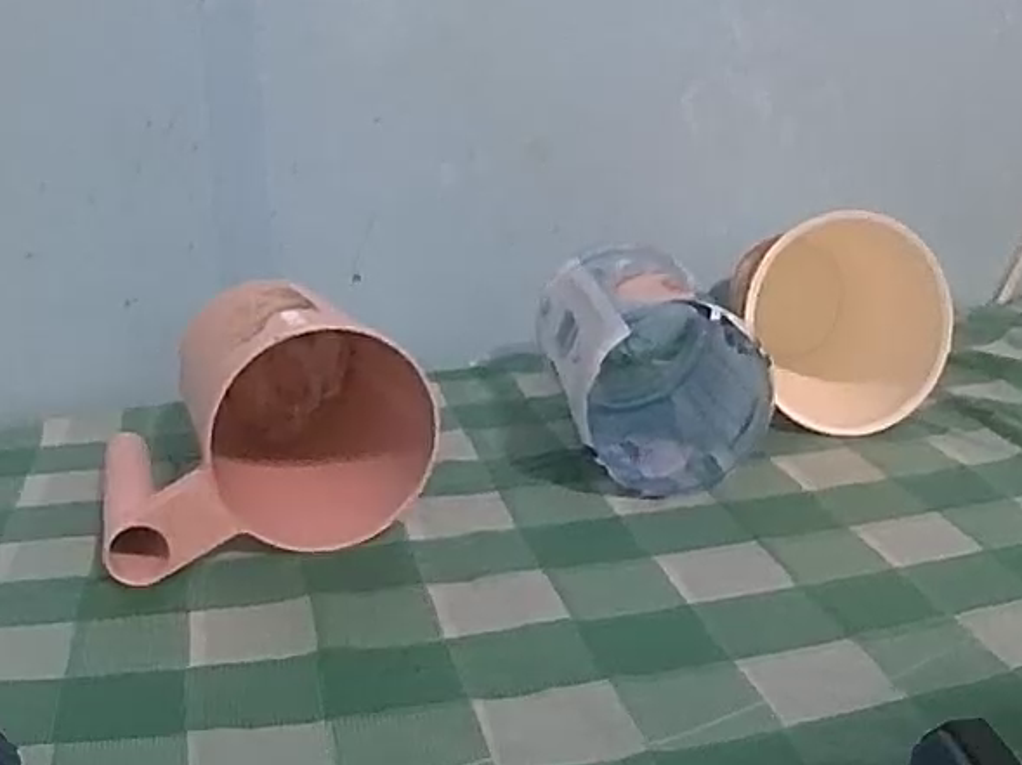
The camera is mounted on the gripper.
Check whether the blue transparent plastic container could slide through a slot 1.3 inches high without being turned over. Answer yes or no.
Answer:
No.
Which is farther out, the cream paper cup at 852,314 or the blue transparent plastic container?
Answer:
cream paper cup
